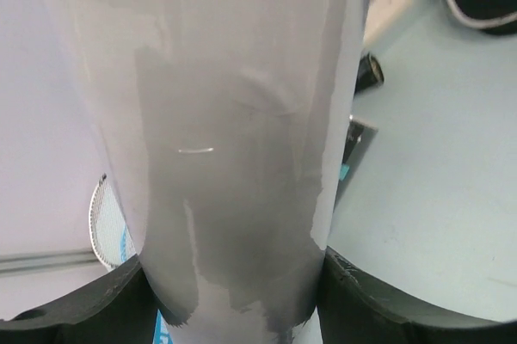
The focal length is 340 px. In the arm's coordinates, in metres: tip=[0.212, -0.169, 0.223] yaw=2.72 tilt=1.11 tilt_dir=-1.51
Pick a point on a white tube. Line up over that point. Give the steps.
White tube: at (219, 101)
Where the gripper would land: (405, 233)
Error right in the image ≈ 0.055 m, ignoring height (the point only appears left of the landing spot because of the viewpoint)
Error up in the image ≈ 0.036 m
Image right, in the arm's axes = (cos(yaw), sin(yaw)) = (cos(2.72), sin(2.72)) = (-0.912, 0.409)
Image up, in the arm's axes = (-sin(yaw), cos(yaw)) = (-0.409, -0.912)
Move = error right × image right + error up × image up = 0.055 × (-0.912, 0.409) + 0.036 × (-0.409, -0.912) = (-0.065, -0.010) m
Goal = tip + move = (0.212, -0.169) + (-0.065, -0.010) = (0.147, -0.179) m
Distance to move = √((-0.065)² + (-0.010)²) = 0.066 m
Lined up before moving (within 0.02 m)? 0.066 ≥ 0.02, so no
